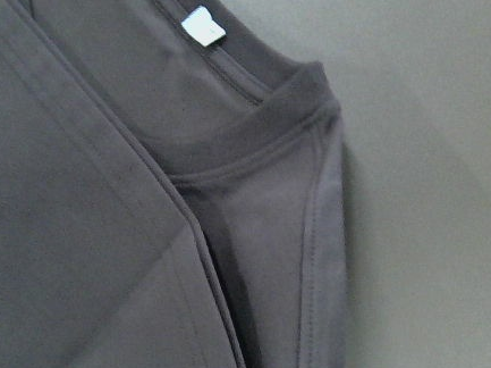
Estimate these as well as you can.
Would you mind estimating how wide the label is (centimeters)?
1.3
What's the depth of the folded layers in this frame (centimeters)?
27.0
Where along the depth axis is the label, counting from the camera (centimeters)?
24.2
